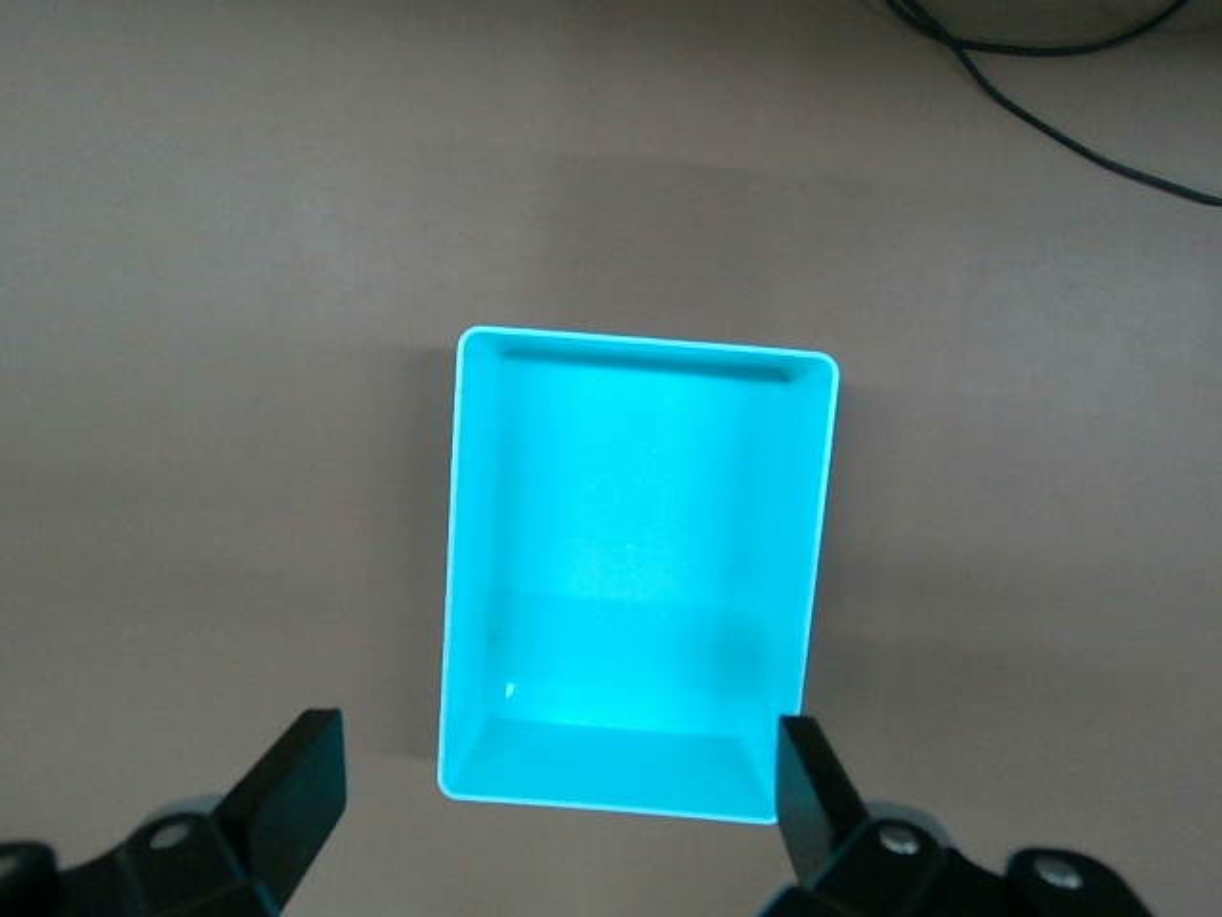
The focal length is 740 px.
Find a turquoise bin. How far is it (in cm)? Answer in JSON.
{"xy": [638, 478], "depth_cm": 57.8}
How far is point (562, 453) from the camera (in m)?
0.577
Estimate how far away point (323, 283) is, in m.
0.568
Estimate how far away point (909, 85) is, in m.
0.540
